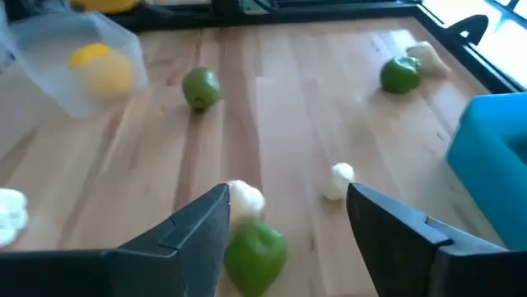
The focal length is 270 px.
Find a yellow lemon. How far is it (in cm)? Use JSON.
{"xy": [101, 67], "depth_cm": 32.2}
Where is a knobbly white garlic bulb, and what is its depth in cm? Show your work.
Position in the image: (342, 172)
Endpoints: (335, 199), (346, 163)
Size in pixels = √((346 − 335)² + (199 − 163)²) = 38 px
True size ≈ 3.5 cm
Distance from the camera = focal length × true size / size in pixels = 270 × 3.5 / 38 = 24.9 cm
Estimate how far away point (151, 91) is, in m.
0.380
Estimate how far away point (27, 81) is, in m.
0.401
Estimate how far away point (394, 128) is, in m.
0.320
